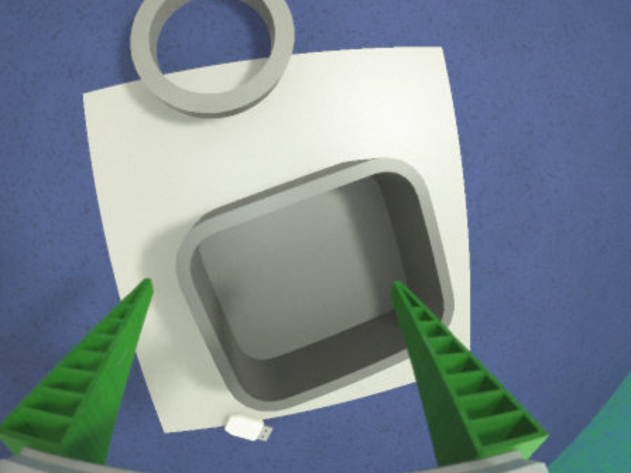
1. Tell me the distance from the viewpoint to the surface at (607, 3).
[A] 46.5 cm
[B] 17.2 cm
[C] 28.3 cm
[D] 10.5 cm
[C] 28.3 cm
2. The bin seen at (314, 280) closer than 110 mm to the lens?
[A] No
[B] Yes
[A] No
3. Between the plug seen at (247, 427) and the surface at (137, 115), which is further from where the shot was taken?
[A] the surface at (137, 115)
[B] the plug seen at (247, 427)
[B] the plug seen at (247, 427)
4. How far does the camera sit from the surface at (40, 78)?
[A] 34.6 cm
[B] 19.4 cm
[B] 19.4 cm
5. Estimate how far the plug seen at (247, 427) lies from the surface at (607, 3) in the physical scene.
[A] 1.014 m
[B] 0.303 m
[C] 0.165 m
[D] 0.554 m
[D] 0.554 m
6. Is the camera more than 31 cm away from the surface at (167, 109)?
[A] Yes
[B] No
[B] No
